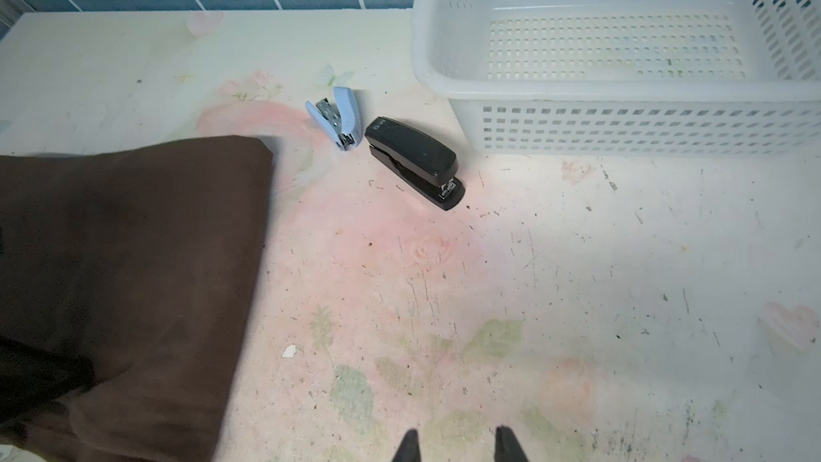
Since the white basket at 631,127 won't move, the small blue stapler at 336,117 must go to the right in the image to meet it.
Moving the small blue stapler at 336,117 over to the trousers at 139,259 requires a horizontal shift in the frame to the left.
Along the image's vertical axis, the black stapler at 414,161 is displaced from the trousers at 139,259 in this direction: up.
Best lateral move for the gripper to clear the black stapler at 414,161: right.
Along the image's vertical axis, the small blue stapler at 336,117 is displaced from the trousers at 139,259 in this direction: up.
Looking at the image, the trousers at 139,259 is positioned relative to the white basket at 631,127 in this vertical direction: down.
